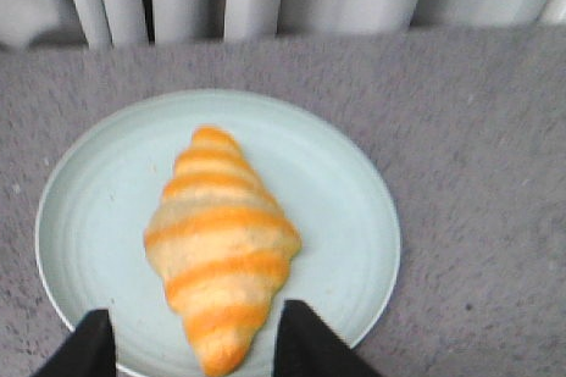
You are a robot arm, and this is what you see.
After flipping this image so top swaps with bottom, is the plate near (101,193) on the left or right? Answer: Left
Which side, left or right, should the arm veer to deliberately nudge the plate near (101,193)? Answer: Left
